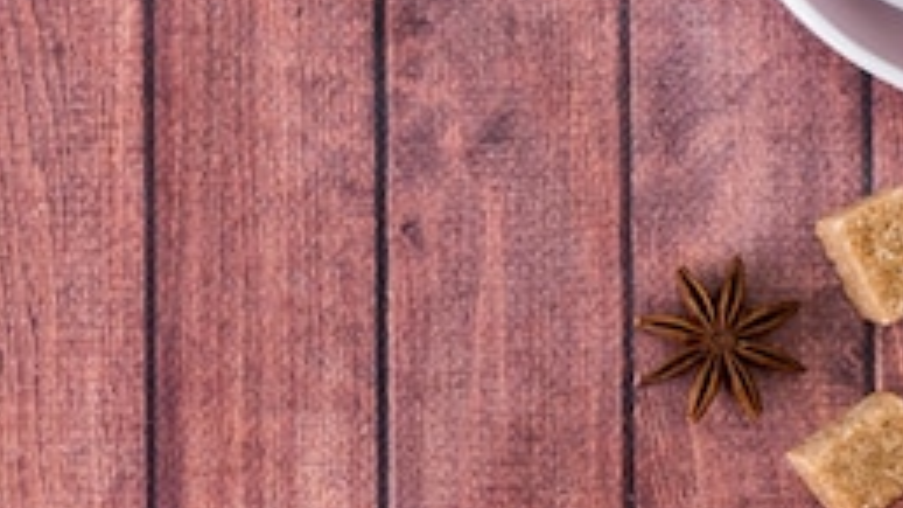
The real-world width of the star anise is close to 0.03 meters.
In this image, the depth of the brown sugar cube located at (866, 457) is roughly 0.63 meters.
